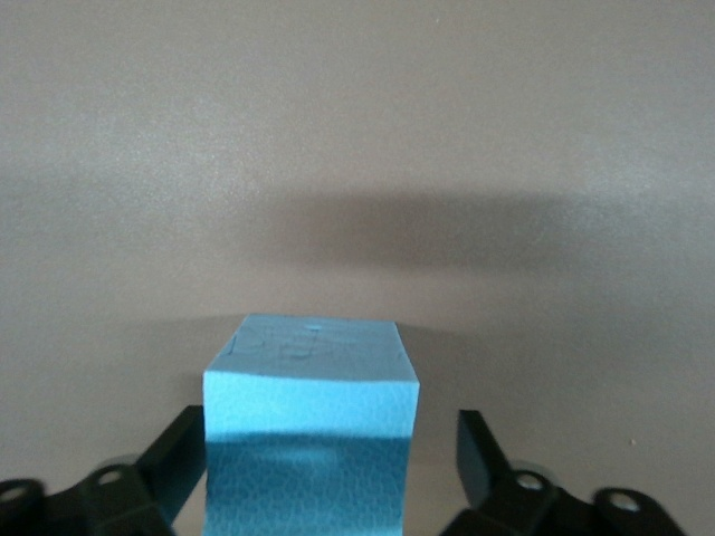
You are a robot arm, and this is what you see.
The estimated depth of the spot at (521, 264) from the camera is 17 cm.
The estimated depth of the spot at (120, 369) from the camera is 17 cm.
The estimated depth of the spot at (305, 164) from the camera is 16 cm.
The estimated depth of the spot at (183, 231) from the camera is 17 cm.
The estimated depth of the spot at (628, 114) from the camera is 17 cm.
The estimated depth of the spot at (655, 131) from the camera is 17 cm.
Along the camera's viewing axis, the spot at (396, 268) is 17 cm out.
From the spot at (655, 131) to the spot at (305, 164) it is 14 cm.
